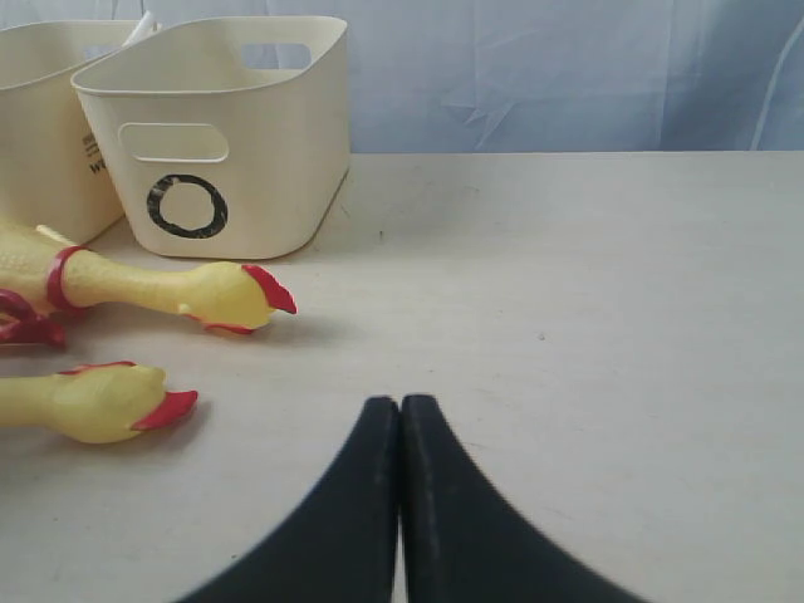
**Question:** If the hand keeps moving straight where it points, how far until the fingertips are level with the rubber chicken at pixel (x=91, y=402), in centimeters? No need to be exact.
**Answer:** 20 cm

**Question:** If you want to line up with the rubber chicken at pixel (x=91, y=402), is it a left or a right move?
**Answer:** Left

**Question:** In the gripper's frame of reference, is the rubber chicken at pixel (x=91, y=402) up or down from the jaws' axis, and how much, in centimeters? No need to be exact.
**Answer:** Down by 11 cm

